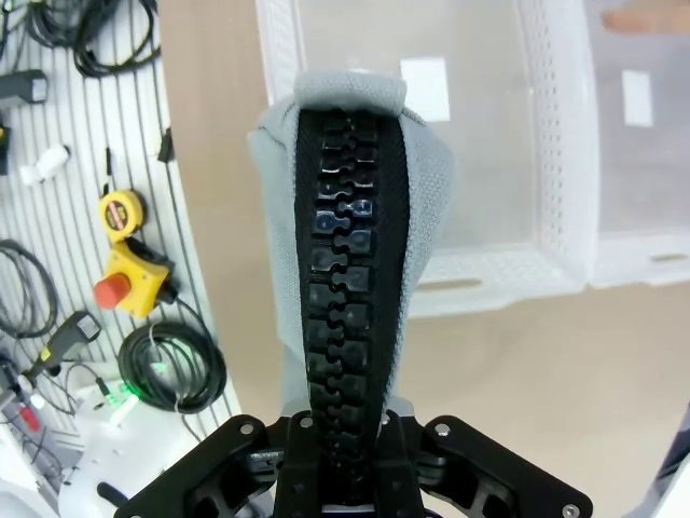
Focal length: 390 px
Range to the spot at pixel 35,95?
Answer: Roughly 0.393 m.
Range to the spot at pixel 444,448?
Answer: Roughly 0.100 m.
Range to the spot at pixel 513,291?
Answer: Roughly 0.261 m.
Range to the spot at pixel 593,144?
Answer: Roughly 0.223 m.
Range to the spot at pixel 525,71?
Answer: Roughly 0.273 m.
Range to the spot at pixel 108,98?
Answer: Roughly 0.427 m.
